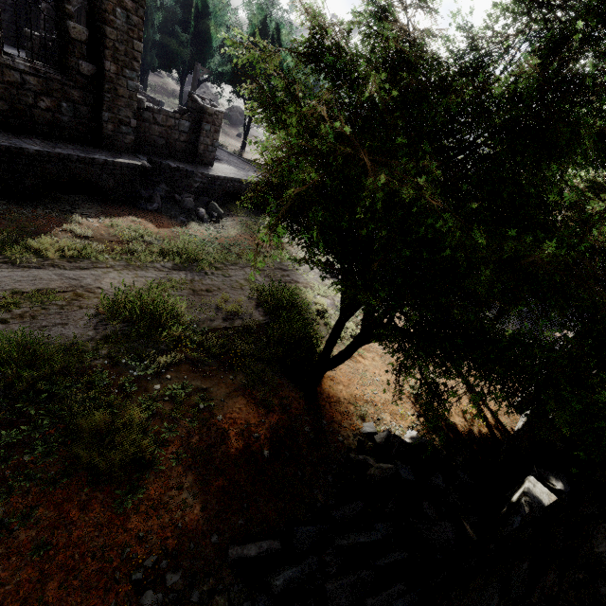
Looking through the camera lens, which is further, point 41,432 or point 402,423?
point 402,423

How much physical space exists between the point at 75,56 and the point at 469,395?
17.7 m

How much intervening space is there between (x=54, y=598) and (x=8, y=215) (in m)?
9.36

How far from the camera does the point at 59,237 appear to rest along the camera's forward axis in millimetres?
8656

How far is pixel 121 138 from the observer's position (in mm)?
12648

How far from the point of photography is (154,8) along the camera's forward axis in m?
23.1

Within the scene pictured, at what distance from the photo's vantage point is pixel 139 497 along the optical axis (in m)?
4.20

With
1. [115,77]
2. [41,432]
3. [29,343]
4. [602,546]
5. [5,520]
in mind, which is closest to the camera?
[602,546]

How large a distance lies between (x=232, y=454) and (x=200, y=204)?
41.9ft

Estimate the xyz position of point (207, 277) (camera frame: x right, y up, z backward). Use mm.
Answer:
(-3109, 820, -9898)

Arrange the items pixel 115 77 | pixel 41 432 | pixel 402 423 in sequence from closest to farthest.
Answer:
pixel 41 432
pixel 402 423
pixel 115 77

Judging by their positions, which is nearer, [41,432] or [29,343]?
[41,432]

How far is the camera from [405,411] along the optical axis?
8109 millimetres

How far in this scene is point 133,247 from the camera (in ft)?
30.9

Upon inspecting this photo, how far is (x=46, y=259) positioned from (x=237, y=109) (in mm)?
51282

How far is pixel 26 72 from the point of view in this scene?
9.70m

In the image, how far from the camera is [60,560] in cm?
340

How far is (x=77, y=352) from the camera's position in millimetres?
5672

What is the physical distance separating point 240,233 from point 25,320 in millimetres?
9919

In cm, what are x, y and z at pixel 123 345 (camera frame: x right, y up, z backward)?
(-368, -86, -621)

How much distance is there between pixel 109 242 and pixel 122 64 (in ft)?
23.9

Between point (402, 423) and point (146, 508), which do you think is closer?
point (146, 508)

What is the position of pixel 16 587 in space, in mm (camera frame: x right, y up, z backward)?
(-2960, -2940, -3131)
